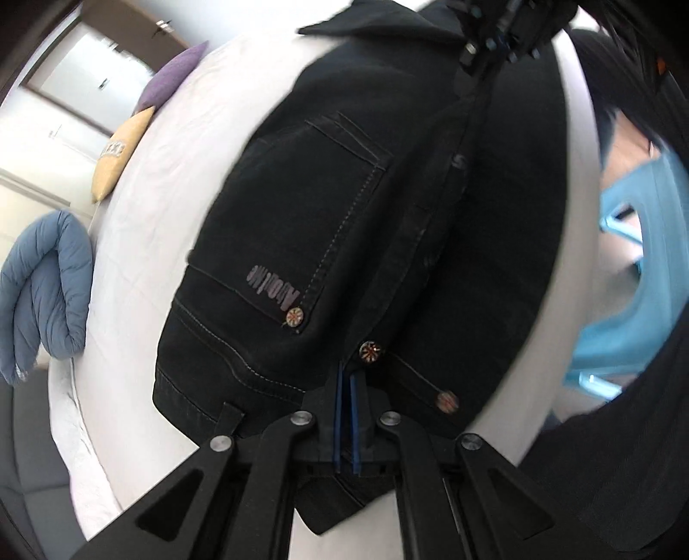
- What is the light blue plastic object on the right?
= It looks like a plastic stool or chair.
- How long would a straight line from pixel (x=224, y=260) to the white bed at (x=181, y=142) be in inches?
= 17.2
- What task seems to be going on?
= A black garment seems to be being handled or folded on a white surface.
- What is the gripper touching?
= Possibly the black garment
